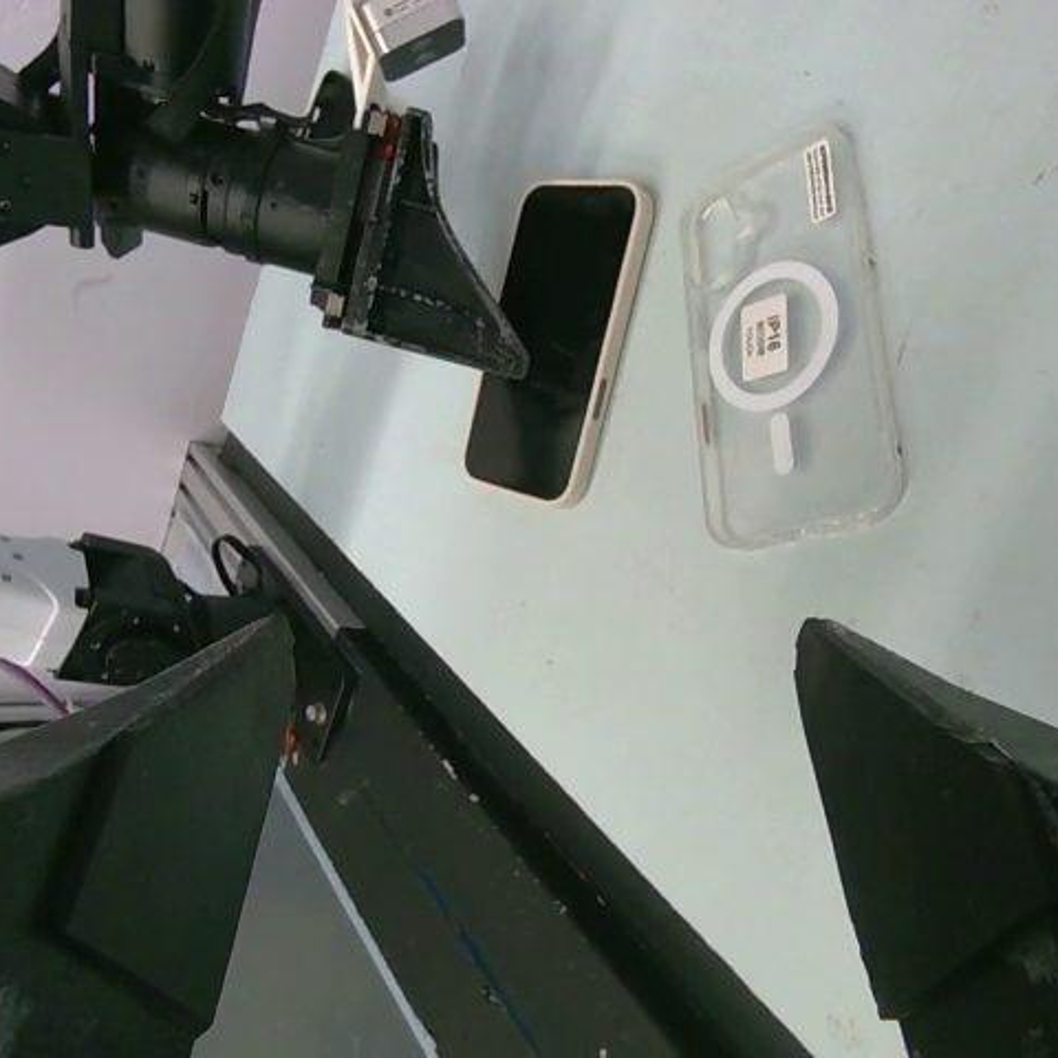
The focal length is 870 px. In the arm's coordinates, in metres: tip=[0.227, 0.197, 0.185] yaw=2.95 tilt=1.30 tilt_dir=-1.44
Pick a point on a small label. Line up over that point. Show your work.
Small label: pixel (765, 318)
Where the gripper would land: (974, 684)
Error right in the picture ≈ -0.052 m
Error up in the picture ≈ 0.139 m
Picture right, in the arm's axes = (cos(yaw), sin(yaw)) = (cos(2.95), sin(2.95)) = (-0.982, 0.190)
Picture up, in the arm's axes = (-sin(yaw), cos(yaw)) = (-0.190, -0.982)
Move = error right × picture right + error up × picture up = -0.052 × (-0.982, 0.190) + 0.139 × (-0.190, -0.982) = (0.025, -0.146) m
Target = tip + move = (0.227, 0.197) + (0.025, -0.146) = (0.252, 0.051) m
Distance to move = √(0.025² + (-0.146)²) = 0.148 m
Lined up before moving (within 0.02 m)? 0.148 ≥ 0.02, so no
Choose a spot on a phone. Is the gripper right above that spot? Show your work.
Phone: pixel (583, 230)
Where the gripper would land: (974, 684)
Error right in the picture ≈ -0.142 m
Error up in the picture ≈ 0.219 m
Picture right, in the arm's axes = (cos(yaw), sin(yaw)) = (cos(2.95), sin(2.95)) = (-0.982, 0.190)
Picture up, in the arm's axes = (-sin(yaw), cos(yaw)) = (-0.190, -0.982)
Move = error right × picture right + error up × picture up = -0.142 × (-0.982, 0.190) + 0.219 × (-0.190, -0.982) = (0.098, -0.242) m
Target = tip + move = (0.227, 0.197) + (0.098, -0.242) = (0.325, -0.045) m
Distance to move = √(0.098² + (-0.242)²) = 0.261 m
Lined up (within 0.02 m)? 0.261 ≥ 0.02, so no
